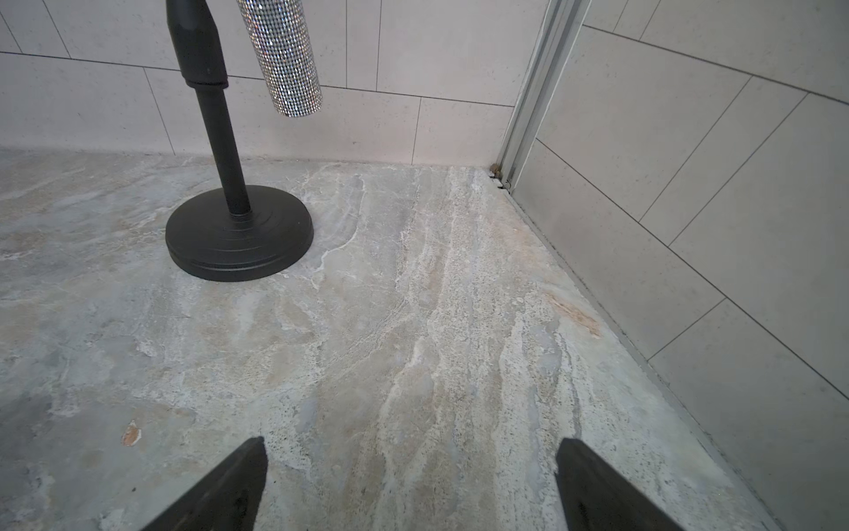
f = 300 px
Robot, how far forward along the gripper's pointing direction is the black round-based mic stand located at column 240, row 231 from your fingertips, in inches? About 7.0 inches.
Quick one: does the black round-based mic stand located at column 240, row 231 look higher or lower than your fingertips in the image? In the image, the black round-based mic stand located at column 240, row 231 appears higher than the fingertips.
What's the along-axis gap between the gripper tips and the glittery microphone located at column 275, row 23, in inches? 7.2 inches from the fingertips.
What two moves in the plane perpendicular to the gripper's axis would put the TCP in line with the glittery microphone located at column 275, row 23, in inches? You'd move 3.3 inches to the left and 5.6 inches up.
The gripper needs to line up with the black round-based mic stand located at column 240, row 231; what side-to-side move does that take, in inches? Best guess: 5.4 inches to the left.
